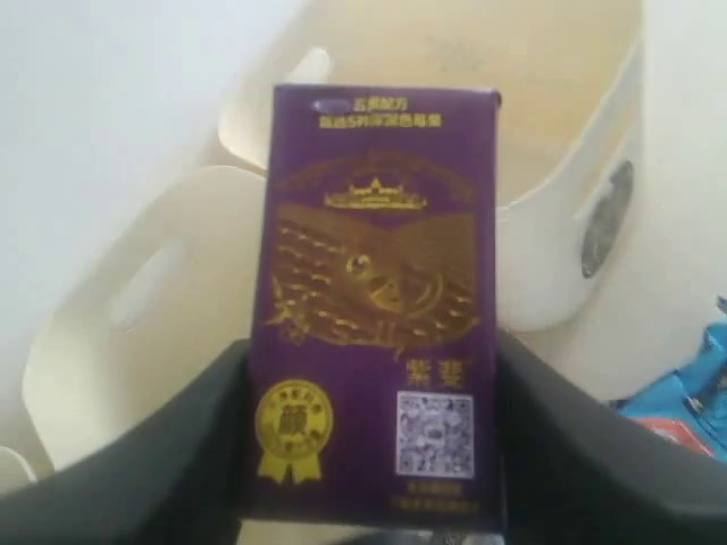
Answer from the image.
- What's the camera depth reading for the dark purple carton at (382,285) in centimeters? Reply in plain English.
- About 10.5 centimeters from the camera.
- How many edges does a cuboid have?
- Twelve
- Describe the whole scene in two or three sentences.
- A dark purple box with gold printing is held up close to the camera between two blurry dark gripper fingers. Behind it are pale cream or white plastic bins with handle openings. Part of a shiny blue packet is visible at the right edge.
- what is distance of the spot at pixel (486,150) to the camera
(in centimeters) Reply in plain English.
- 10.9 centimeters or so.
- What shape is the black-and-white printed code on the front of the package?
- Square
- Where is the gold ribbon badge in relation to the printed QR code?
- The gold ribbon badge is to the left of the QR code.
